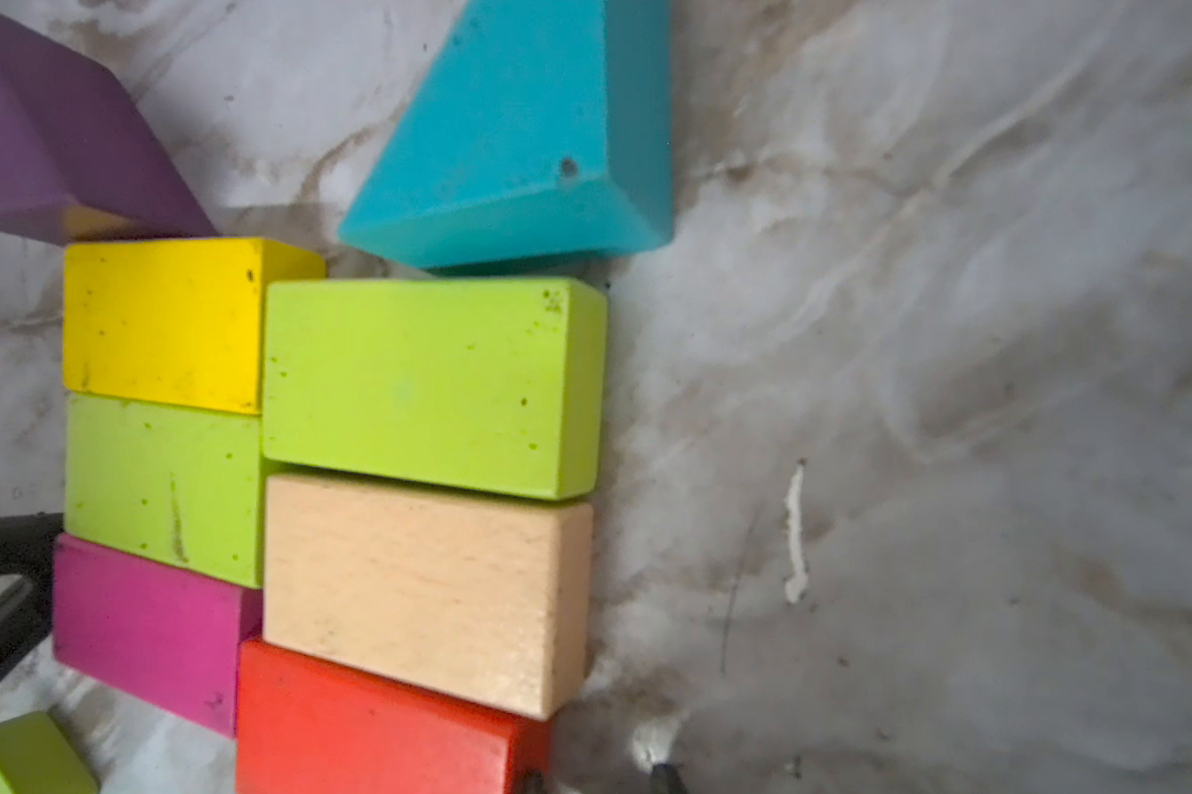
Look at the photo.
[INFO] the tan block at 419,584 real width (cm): 3.0
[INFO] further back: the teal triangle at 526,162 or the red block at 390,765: red block
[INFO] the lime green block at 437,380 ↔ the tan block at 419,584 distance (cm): 3.0
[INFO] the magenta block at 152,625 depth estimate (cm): 12.1
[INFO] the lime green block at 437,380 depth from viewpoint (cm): 9.2
